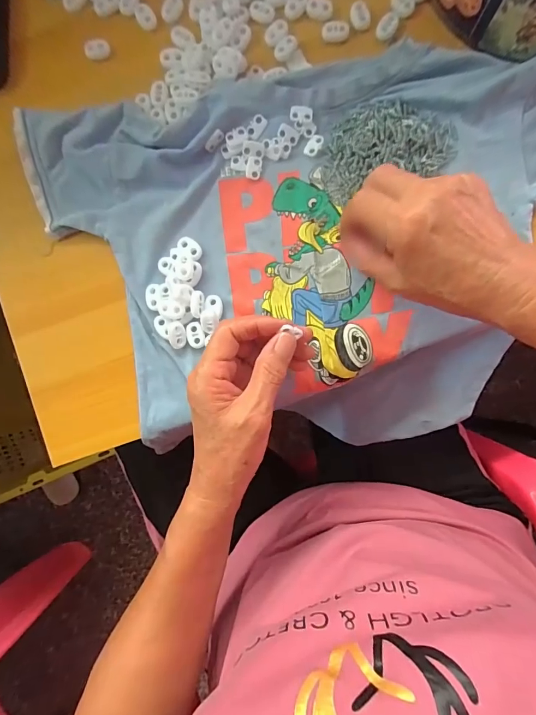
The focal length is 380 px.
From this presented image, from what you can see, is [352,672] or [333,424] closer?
[352,672]

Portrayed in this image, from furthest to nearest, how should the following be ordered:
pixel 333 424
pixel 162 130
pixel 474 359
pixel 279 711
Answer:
pixel 333 424 > pixel 474 359 > pixel 162 130 > pixel 279 711

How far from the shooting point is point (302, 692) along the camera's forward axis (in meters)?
0.181

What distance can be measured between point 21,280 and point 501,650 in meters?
0.420

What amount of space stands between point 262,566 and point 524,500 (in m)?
0.266

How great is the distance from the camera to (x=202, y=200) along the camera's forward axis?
335 mm

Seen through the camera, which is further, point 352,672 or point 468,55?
point 468,55

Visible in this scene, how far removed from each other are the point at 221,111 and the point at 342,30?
0.124 metres

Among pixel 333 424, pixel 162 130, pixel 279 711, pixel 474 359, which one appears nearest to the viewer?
pixel 279 711

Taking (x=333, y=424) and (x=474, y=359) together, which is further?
(x=333, y=424)

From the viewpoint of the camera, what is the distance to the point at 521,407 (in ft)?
2.820

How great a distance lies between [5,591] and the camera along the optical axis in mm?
684

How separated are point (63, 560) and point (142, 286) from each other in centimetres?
74.7

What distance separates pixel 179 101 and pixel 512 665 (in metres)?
0.435

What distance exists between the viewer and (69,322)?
1.149ft

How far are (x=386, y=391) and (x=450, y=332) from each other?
3.30 inches

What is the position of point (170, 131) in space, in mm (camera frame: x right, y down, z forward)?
(-80, -184, 316)

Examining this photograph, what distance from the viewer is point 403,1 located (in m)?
0.334

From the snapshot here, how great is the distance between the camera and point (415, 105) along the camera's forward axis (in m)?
0.327

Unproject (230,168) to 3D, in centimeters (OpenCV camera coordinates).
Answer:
(-3.3, -16.2, 33.4)

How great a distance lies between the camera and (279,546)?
0.348 metres

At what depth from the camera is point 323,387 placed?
0.329 meters

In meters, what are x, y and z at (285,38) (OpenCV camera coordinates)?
(0.014, -0.268, 0.332)
